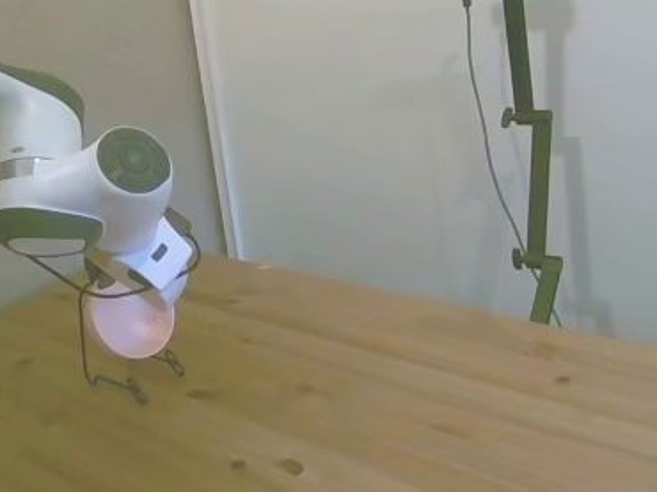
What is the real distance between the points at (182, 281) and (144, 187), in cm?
19.8
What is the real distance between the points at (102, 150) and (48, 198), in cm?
6.4
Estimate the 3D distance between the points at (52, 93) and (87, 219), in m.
0.135
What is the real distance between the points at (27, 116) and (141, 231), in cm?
15.5
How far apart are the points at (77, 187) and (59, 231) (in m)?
0.045
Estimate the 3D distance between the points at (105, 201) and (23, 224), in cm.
7.5
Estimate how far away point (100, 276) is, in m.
0.871
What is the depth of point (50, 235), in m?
0.633
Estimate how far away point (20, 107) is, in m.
0.665
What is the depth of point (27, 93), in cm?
66.9
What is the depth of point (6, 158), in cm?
64.3
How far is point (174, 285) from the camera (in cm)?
78.3
